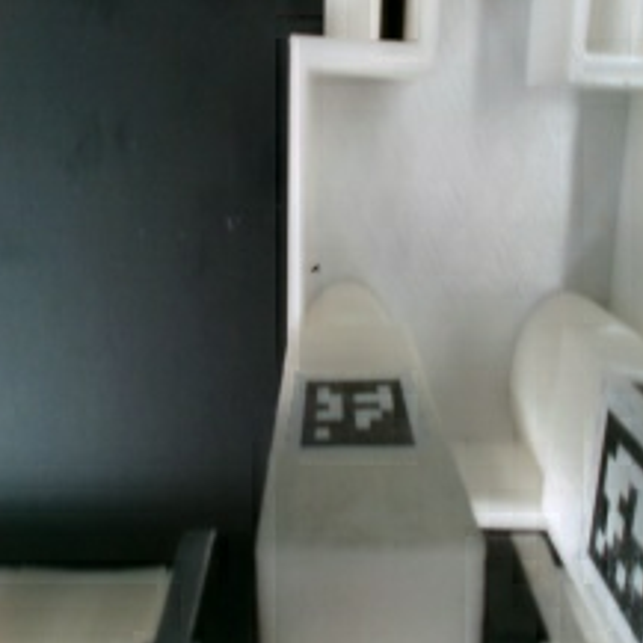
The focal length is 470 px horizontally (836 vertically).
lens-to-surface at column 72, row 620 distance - 6 inches.
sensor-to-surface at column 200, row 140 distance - 6 inches.
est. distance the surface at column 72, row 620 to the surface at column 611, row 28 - 7 inches.
